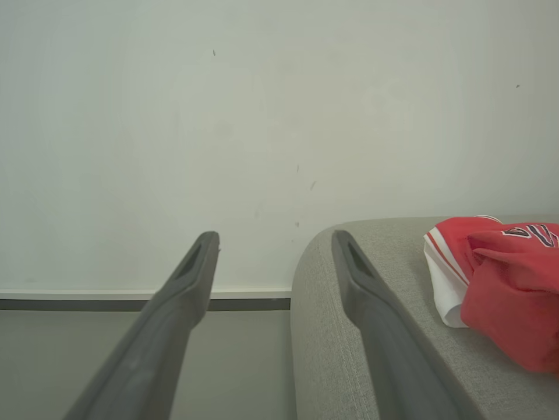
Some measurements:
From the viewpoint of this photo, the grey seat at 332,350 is 0.28 m away.
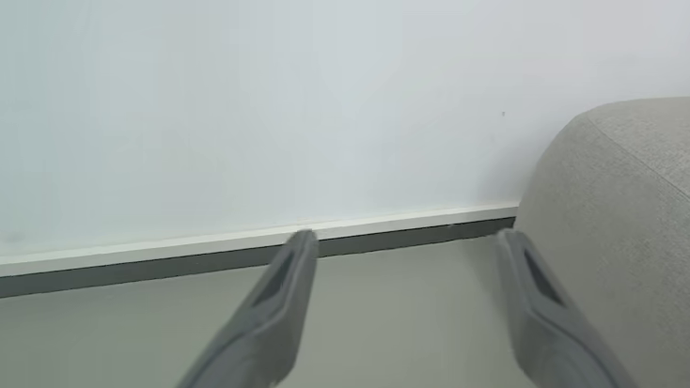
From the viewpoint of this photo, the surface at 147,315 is 0.66 m away.
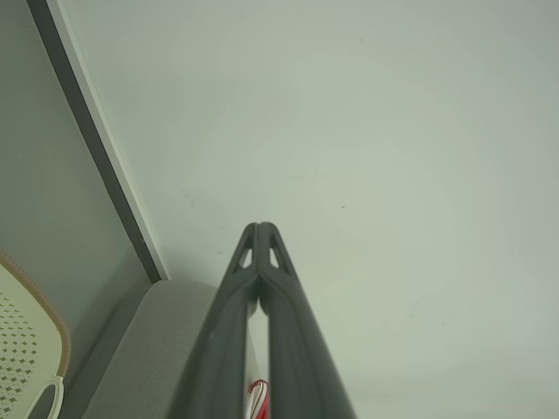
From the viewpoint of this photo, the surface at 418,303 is 0.77 m away.
